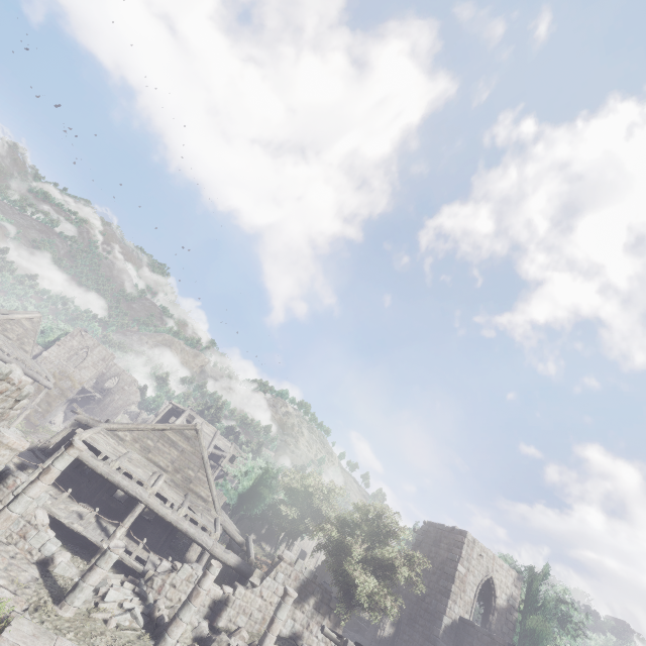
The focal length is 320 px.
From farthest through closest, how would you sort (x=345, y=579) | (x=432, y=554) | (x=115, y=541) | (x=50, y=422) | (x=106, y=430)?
(x=50, y=422), (x=432, y=554), (x=106, y=430), (x=345, y=579), (x=115, y=541)

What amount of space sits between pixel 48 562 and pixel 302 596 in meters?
11.0

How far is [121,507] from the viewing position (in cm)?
1714

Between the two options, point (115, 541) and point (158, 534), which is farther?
point (158, 534)

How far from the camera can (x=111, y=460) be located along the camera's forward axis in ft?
53.4

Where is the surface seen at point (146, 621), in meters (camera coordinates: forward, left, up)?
(12.04, 6.57, -11.12)

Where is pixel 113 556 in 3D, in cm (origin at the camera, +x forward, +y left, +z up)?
(1130, 733, -818)

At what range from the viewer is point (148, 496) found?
1630cm

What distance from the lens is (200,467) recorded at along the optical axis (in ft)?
64.3

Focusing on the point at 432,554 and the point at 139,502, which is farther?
the point at 432,554

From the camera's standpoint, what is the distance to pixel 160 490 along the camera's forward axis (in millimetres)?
17078

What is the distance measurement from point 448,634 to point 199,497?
17.2 m

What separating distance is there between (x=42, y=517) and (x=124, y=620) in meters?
5.16

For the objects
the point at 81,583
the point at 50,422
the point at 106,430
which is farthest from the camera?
the point at 50,422

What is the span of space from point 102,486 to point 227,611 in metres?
9.07

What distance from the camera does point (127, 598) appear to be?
12.3 meters

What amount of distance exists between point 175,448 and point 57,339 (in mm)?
42940

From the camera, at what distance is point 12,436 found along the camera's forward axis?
6.07 m

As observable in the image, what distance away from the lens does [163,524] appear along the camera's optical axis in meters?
17.9

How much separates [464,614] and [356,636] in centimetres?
847

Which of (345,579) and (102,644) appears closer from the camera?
(102,644)

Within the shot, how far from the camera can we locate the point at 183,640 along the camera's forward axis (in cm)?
1195

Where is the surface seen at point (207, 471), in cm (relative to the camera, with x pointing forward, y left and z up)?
(1961, 702, -904)
